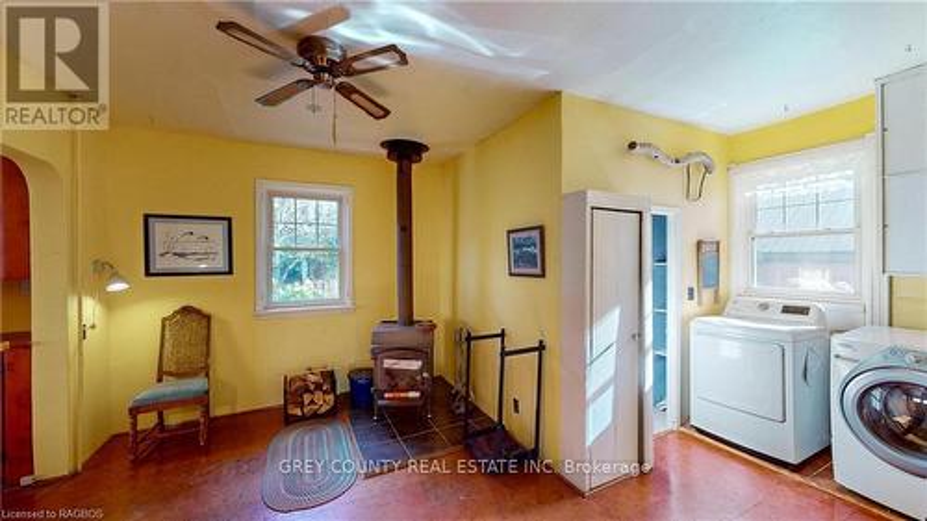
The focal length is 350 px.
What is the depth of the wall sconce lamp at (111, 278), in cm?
271.1
